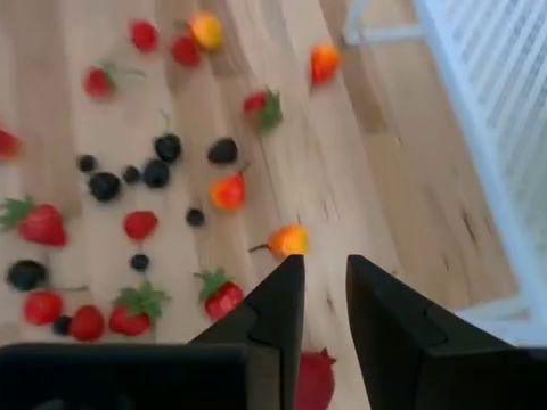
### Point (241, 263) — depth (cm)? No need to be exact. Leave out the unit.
32

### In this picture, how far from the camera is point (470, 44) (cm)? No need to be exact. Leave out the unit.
24

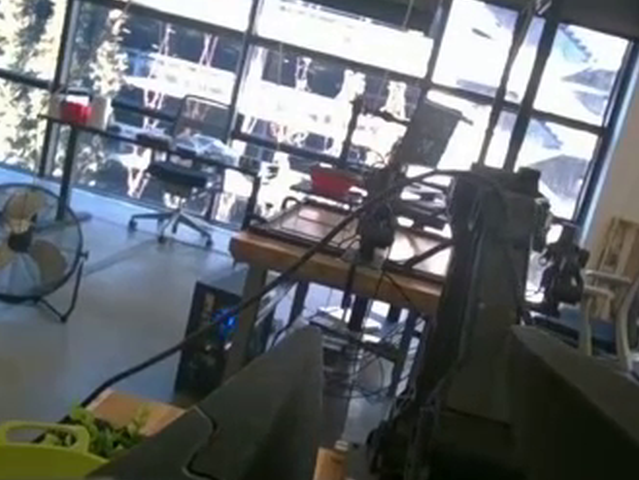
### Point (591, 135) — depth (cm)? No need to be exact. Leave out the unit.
431

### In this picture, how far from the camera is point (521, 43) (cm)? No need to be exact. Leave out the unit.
410

